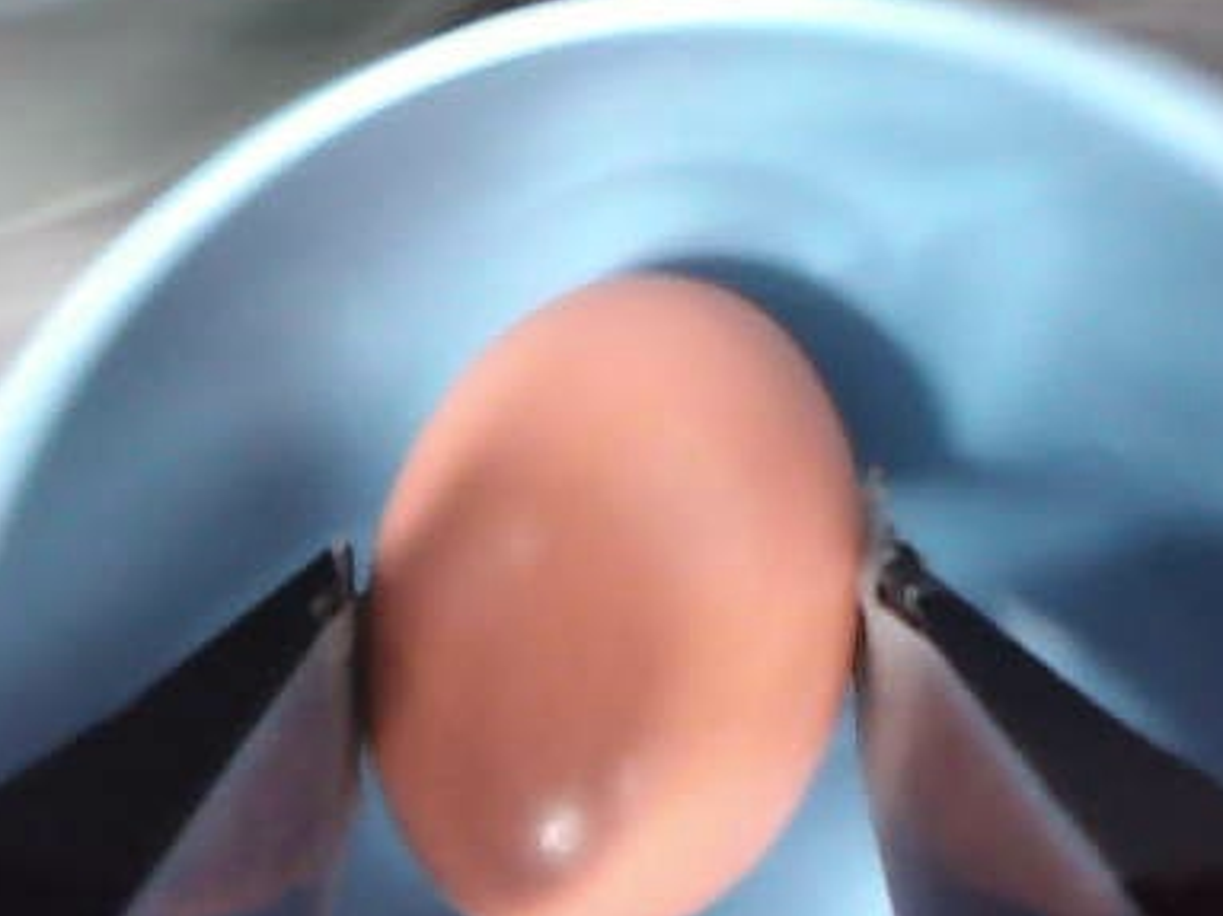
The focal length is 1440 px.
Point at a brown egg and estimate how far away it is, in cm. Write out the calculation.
Location: (611, 611)
Edges: (372, 594), (852, 633)
Size in pixels = √((852 - 372)² + (633 - 594)²) = 482 px
Actual size ≈ 4.0 cm
Depth = focal length · actual size / size in pixels = 1440 · 4.0 / 482 = 12.0 cm
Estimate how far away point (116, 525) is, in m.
0.116
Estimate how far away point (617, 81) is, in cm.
10.0
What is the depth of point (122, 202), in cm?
16.1
